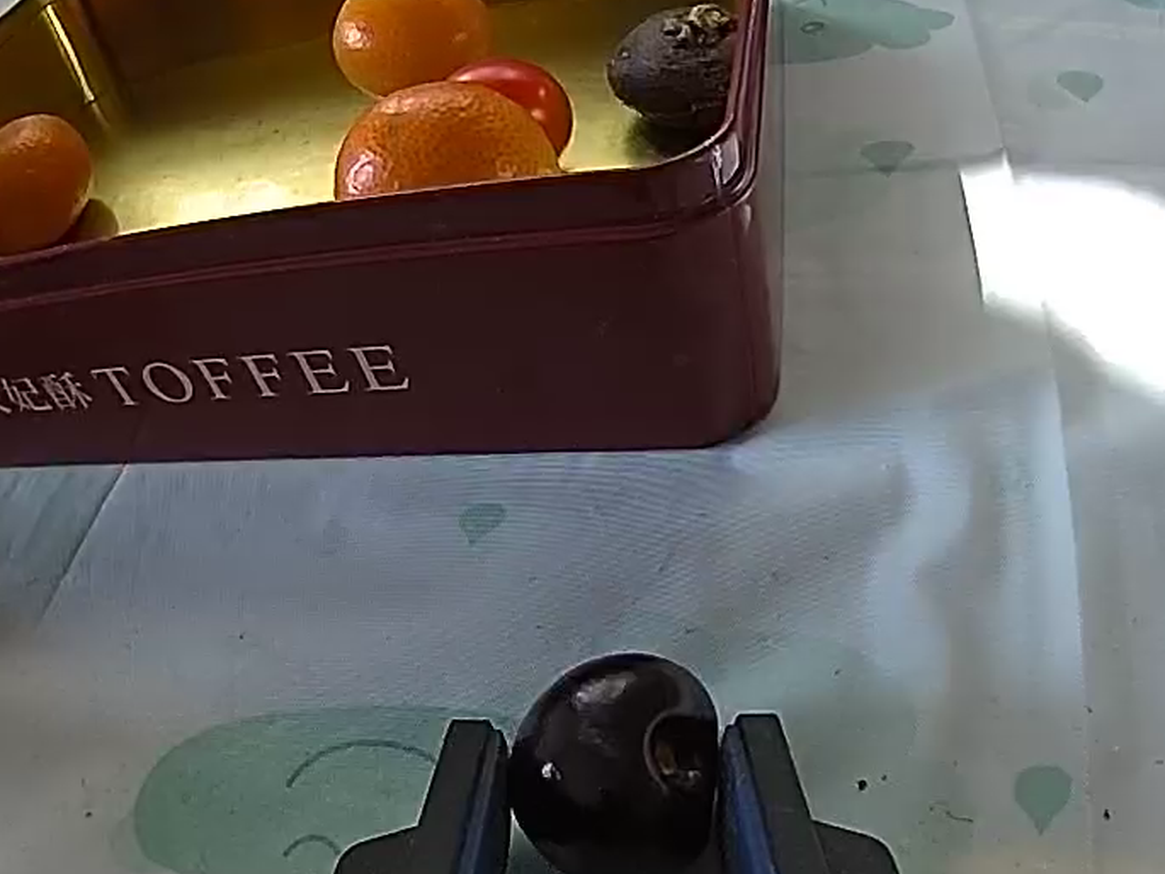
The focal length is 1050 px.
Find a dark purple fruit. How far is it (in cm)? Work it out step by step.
Pixel: (614, 771)
Endpoints: (507, 769), (720, 769)
Size in the image = 720 - 507 = 213 px
Physical size: about 2.4 cm
Depth = focal length * physical size / size in the image = 1050 * 2.4 / 213 = 11.8 cm
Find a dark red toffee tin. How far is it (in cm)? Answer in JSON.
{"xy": [604, 303], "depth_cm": 14.5}
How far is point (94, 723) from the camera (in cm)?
15.0
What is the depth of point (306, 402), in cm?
16.7
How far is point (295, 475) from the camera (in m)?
0.177
